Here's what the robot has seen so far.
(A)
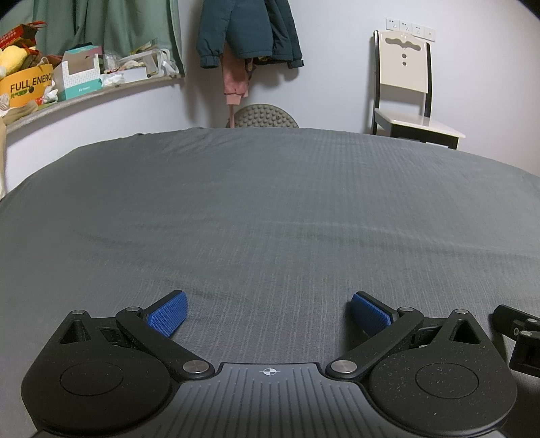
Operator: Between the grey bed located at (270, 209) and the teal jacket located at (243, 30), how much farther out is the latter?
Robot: around 23.5 inches
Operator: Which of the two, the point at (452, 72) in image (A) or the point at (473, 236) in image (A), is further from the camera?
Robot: the point at (452, 72) in image (A)
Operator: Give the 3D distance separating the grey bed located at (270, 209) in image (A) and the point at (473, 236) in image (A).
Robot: around 7.9 inches
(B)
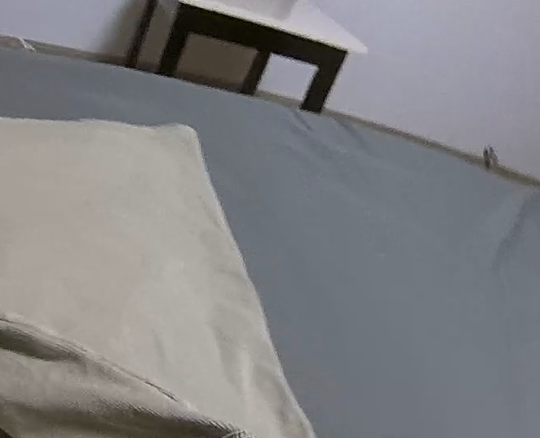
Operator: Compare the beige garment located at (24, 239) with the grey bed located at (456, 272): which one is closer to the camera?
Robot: the beige garment
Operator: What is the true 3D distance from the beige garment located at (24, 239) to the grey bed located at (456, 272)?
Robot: around 12.8 inches
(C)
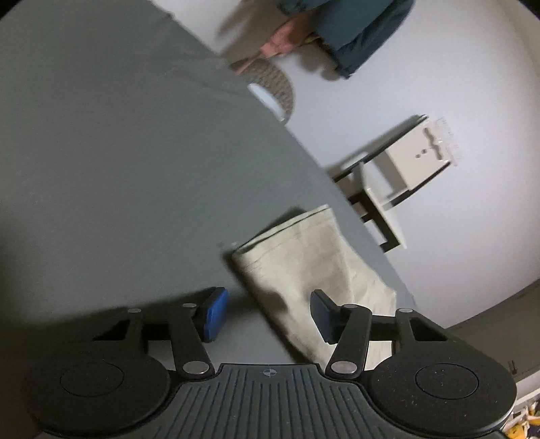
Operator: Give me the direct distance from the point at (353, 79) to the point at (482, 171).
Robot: around 41.2 inches
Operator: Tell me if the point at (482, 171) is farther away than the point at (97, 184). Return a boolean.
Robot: true
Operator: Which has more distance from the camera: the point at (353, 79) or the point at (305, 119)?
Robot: the point at (305, 119)
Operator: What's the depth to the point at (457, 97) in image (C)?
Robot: around 39.5 inches
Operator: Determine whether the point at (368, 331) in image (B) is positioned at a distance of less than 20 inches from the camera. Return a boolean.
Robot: true
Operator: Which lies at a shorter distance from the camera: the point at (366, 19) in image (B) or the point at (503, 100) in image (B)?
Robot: the point at (366, 19) in image (B)
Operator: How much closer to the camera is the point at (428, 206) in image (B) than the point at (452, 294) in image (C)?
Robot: 48.9 inches
